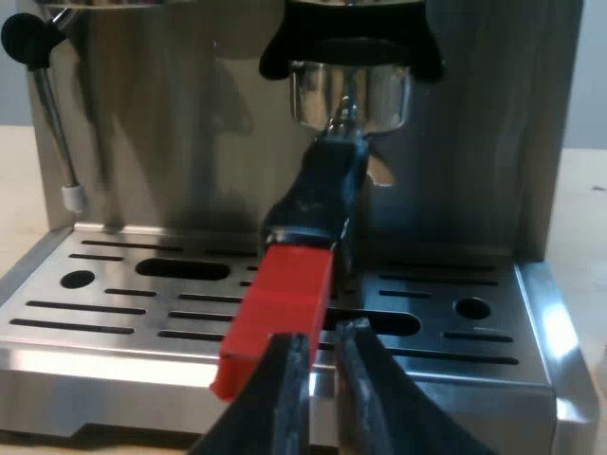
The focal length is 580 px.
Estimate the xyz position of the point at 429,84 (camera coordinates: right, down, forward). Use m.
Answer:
(0.063, -0.083, 0.313)

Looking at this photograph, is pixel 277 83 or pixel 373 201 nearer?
pixel 277 83

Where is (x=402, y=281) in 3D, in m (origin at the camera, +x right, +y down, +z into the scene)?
(0.052, 0.025, 0.331)

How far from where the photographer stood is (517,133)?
0.321 metres

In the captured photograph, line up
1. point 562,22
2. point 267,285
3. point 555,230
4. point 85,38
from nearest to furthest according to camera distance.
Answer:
point 267,285 → point 562,22 → point 85,38 → point 555,230

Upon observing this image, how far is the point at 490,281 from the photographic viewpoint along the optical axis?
1.082 ft

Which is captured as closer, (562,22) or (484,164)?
(562,22)

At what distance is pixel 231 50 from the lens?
0.318m

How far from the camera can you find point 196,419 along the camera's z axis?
0.278m

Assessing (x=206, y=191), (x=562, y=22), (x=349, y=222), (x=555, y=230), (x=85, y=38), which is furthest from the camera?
(x=555, y=230)

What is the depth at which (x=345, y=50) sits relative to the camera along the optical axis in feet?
0.783

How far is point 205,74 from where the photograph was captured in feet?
1.069

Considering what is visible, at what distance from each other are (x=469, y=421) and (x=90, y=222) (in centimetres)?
26.3

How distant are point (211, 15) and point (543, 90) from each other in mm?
181

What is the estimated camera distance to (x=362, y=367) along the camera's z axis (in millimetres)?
94

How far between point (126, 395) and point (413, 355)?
138 millimetres

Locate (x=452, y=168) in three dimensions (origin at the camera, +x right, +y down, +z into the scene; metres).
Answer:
(0.081, -0.040, 0.333)

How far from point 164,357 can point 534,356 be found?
0.177 metres

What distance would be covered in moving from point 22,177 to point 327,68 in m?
0.450

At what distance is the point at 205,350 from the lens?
0.284m

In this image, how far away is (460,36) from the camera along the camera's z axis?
301 mm

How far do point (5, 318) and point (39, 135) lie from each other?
11.7cm

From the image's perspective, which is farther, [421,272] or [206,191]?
[206,191]
